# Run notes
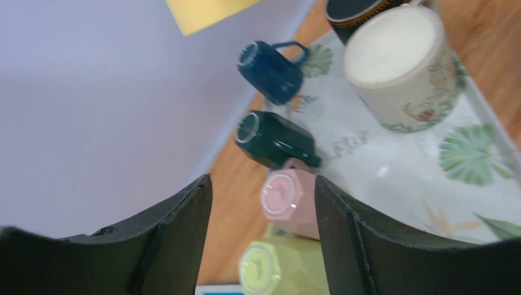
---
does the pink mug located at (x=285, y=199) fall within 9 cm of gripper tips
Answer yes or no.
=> No.
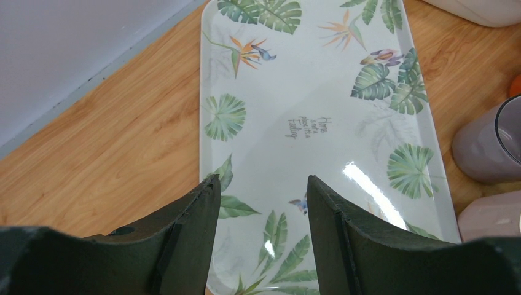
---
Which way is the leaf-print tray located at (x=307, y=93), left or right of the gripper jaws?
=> Right.
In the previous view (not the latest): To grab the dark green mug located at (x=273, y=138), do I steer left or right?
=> Right.
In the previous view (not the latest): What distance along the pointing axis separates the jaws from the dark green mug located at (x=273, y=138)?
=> 16.5 cm.
